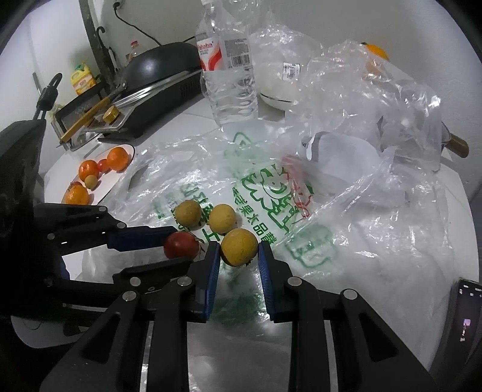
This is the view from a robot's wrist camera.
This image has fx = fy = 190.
Edge to edge, how wide is the yellow fruit at (240, 242)? 2.4 cm
How far back from the lens is the plate at (107, 180)? 26.6 cm
